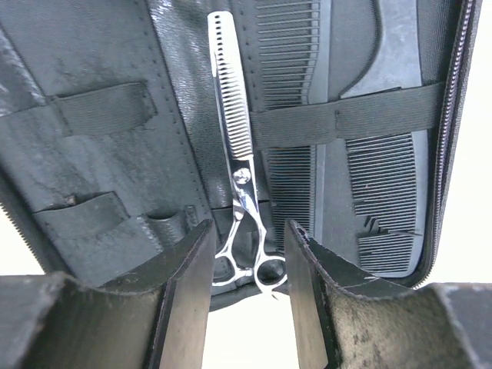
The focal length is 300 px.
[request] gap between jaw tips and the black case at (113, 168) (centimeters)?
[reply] around 7.1 cm
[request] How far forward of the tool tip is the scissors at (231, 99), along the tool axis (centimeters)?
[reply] around 3.0 cm
